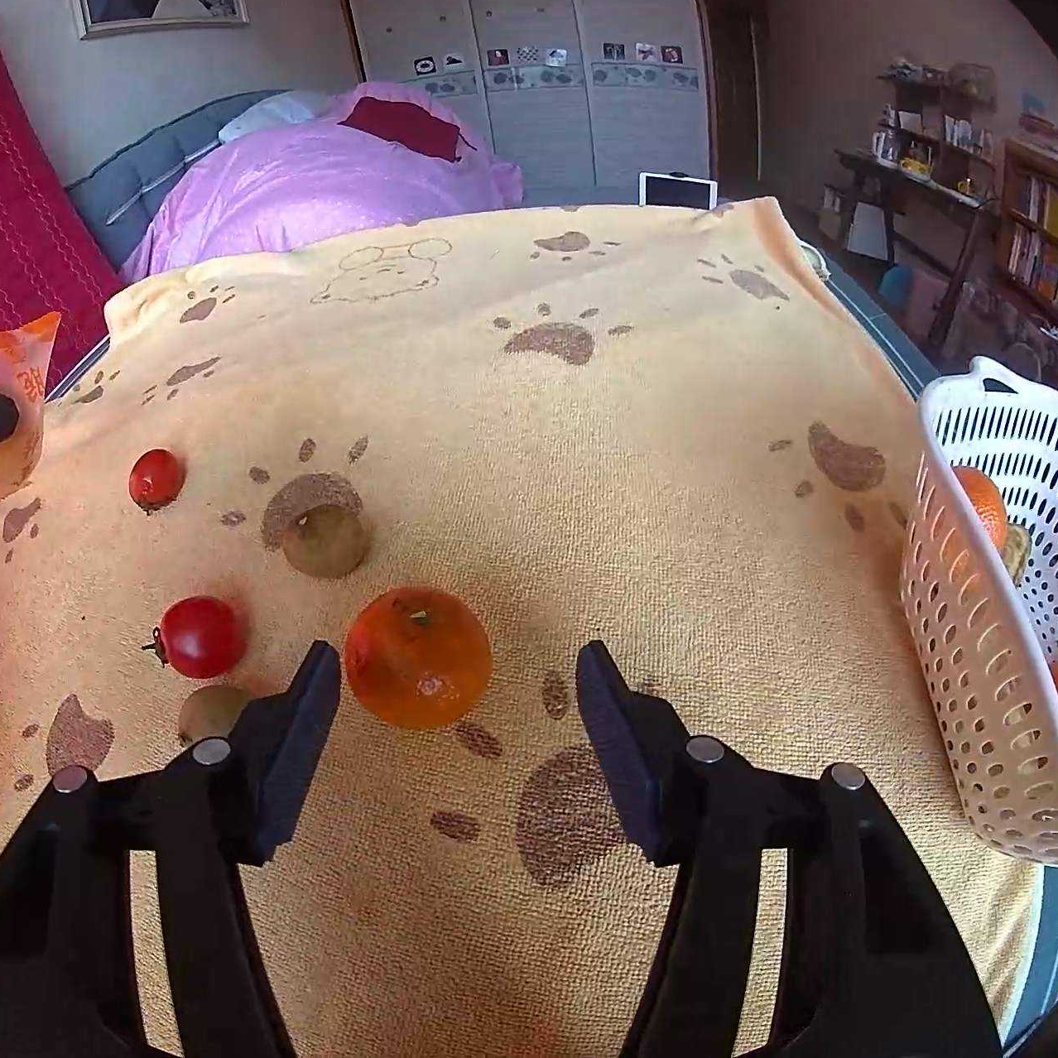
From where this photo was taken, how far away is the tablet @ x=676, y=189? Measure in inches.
41.2 in.
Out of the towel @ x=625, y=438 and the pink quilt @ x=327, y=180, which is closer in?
The towel.
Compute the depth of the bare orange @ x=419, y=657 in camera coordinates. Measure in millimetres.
124 mm.
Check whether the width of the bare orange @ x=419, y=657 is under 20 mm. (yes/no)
No.
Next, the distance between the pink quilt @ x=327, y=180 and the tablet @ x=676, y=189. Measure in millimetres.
893 mm.
